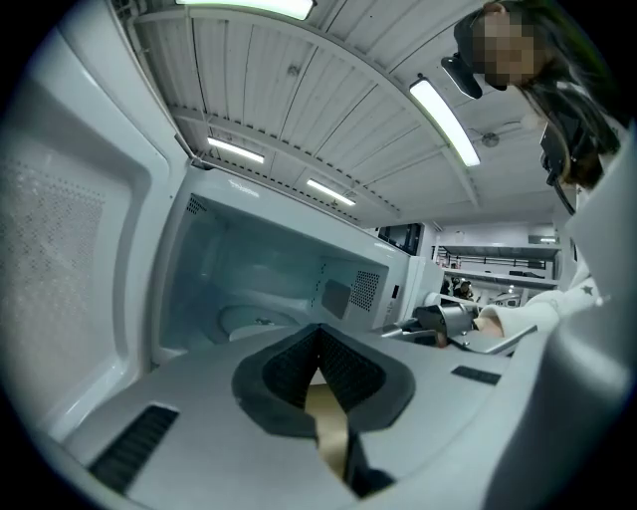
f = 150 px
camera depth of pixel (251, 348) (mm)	66
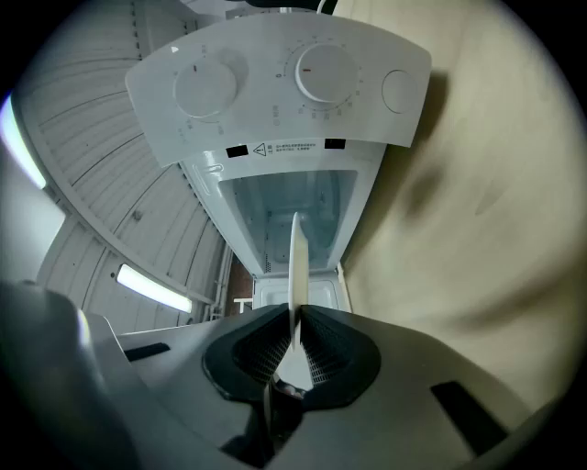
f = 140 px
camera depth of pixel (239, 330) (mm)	59
